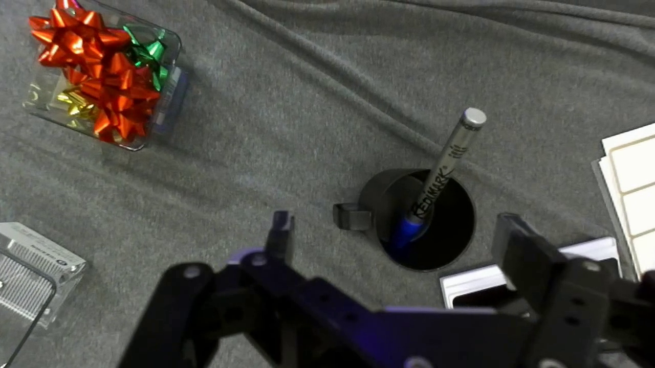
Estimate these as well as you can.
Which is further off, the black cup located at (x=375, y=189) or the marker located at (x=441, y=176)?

black cup

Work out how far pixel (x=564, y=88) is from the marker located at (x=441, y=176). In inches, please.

9.0

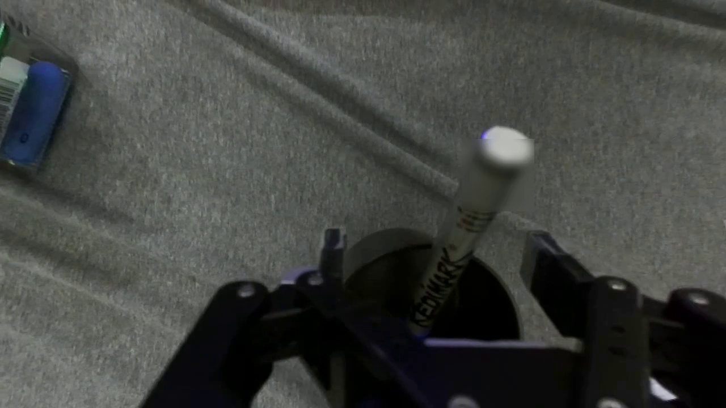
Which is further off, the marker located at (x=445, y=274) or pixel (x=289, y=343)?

marker located at (x=445, y=274)

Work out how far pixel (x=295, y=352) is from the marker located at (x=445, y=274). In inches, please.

3.5

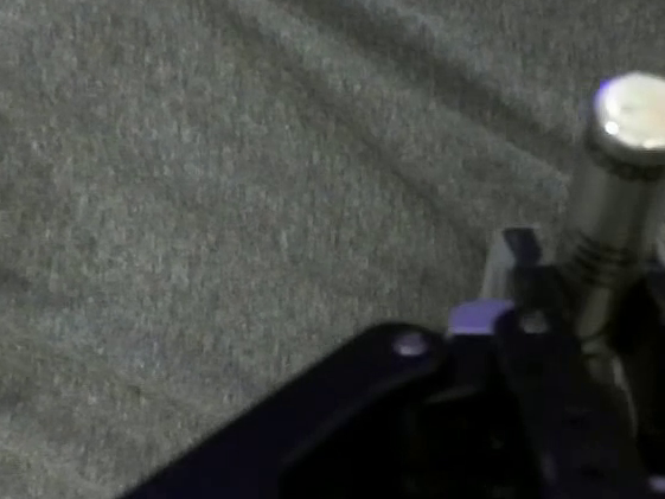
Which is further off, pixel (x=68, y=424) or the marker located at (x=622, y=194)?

pixel (x=68, y=424)

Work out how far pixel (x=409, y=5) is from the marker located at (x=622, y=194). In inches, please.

8.2

